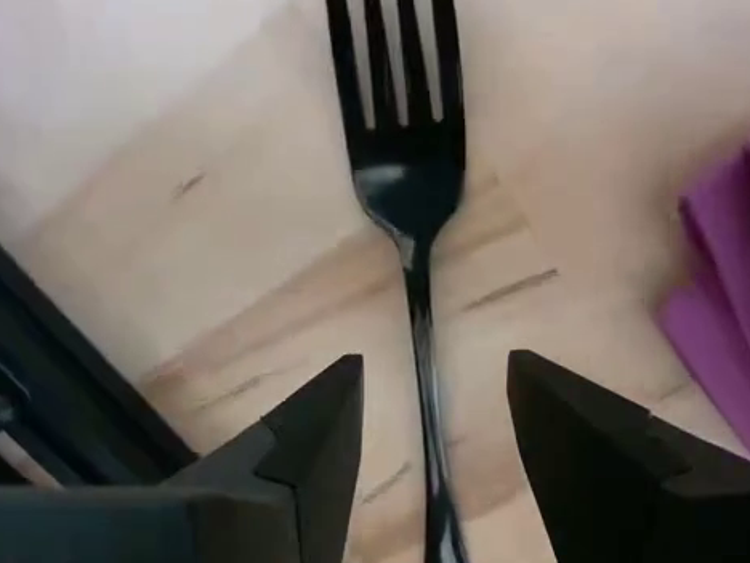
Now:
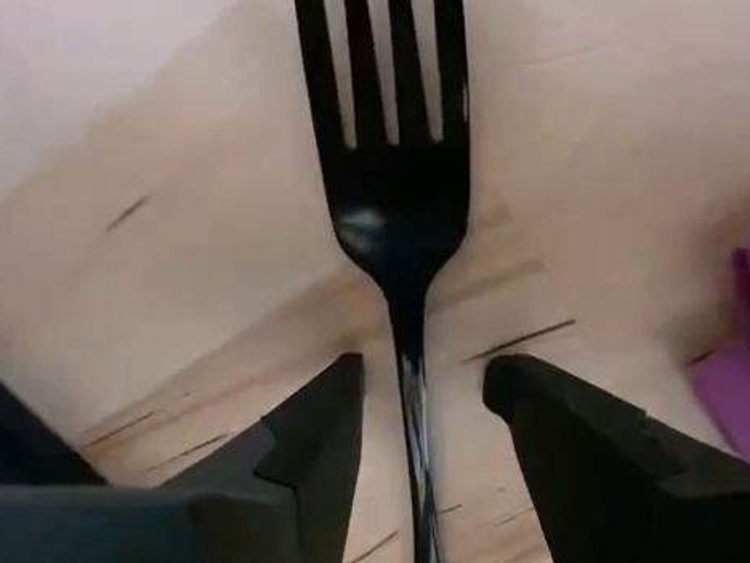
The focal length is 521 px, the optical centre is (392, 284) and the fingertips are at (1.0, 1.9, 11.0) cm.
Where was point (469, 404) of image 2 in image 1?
[473, 342]
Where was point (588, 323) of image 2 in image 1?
[568, 271]
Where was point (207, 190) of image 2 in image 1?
[252, 167]
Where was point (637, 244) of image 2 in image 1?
[603, 202]
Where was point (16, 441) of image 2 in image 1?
[91, 377]
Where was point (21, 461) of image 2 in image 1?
[97, 393]
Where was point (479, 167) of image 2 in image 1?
[473, 141]
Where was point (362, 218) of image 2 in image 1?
[381, 185]
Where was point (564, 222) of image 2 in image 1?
[543, 186]
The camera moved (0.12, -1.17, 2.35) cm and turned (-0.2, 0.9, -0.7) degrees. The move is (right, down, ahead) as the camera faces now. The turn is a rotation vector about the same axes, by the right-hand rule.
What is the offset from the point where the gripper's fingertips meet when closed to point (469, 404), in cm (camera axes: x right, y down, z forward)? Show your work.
In image 1: (473, 342)
Lens distortion: small
Corrected for the turn = (473, 342) rotated by (0.2, -0.9, 0.7) degrees = (464, 341)
Parallax in y = 341 - 404 = -63 px
Pixels from centre = 341 - 284 = 57 px
Depth = (focal length * move down - pixels from centre * move ahead) / parallax = (521 * (-1.17) - 57 * 2.35) / (-63) = (-609.57 - 133.95) / (-63) = -743.52 / (-63) = 11.8 cm
Right of the camera = (x - centre x) * depth / focal length = (469 - 392) * 11.8 / 521 = 1.7 cm
Down from the camera = (y - centre y) * depth / focal length = (404 - 284) * 11.8 / 521 = 2.7 cm
Offset = (right, down, depth) - fingertips = (1.7, 2.7, 11.8) - (1.0, 1.9, 11.0) = (0.7, 0.8, 0.8) cm
Between the fingers? maybe
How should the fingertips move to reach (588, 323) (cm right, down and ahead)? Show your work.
In image 1: (568, 271)
Lens distortion: small
Corrected for the turn = (568, 271) rotated by (0.2, -0.9, 0.7) degrees = (559, 271)
Parallax in y = 271 - 323 = -52 px
Pixels from centre = 271 - 284 = -13 px
Depth = (focal length * move down - pixels from centre * move ahead) / parallax = (521 * (-1.17) - (-13) * 2.35) / (-52) = (-609.57 - (-30.55)) / (-52) = -579.02 / (-52) = 11.1 cm
Right of the camera = (x - centre x) * depth / focal length = (588 - 392) * 11.1 / 521 = 4.2 cm
Down from the camera = (y - centre y) * depth / focal length = (323 - 284) * 11.1 / 521 = 0.8 cm
Offset = (right, down, depth) - fingertips = (4.2, 0.8, 11.1) - (1.0, 1.9, 11.0) = (3.2, -1.1, 0.1) cm
Between the fingers? maybe
